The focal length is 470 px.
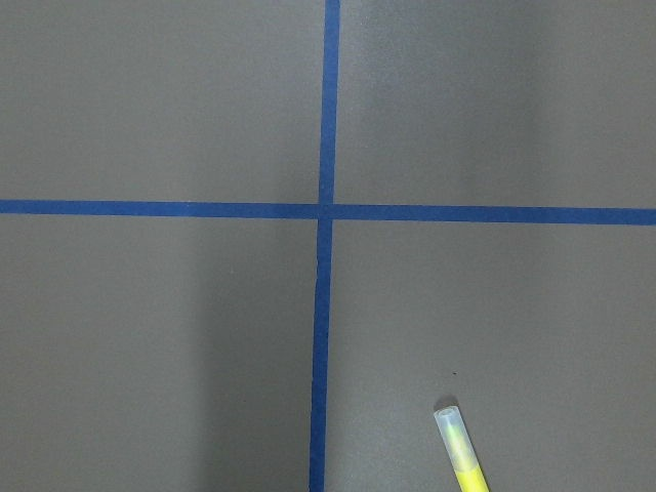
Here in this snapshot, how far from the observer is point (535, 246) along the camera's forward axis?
29.5 centimetres

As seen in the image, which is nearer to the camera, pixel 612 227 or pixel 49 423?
pixel 612 227

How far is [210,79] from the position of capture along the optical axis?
323 mm

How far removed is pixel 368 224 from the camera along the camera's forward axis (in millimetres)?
308

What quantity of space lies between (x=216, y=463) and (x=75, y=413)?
10.7 cm

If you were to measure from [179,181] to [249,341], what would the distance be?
11.9cm

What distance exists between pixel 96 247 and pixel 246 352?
0.13 meters

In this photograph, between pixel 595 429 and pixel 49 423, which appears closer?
pixel 595 429

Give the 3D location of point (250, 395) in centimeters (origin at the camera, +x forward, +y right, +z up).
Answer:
(31.5, -5.2, -10.0)

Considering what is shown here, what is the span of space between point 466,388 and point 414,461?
5.7cm

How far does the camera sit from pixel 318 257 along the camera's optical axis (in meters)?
0.31

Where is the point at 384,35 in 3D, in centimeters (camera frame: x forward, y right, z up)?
(30.9, 3.7, 13.7)

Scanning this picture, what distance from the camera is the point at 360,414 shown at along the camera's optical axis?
1.003 feet

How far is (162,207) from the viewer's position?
325 mm

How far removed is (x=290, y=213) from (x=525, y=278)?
155 millimetres

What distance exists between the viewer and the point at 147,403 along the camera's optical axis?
32.3cm

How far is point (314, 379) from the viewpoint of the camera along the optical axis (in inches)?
12.19

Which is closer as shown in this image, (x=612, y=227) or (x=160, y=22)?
(x=612, y=227)

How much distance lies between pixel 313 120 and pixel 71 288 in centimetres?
20.5

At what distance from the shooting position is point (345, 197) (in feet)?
1.02

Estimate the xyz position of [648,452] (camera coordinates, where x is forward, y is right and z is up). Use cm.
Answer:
(28.5, 19.4, -12.6)
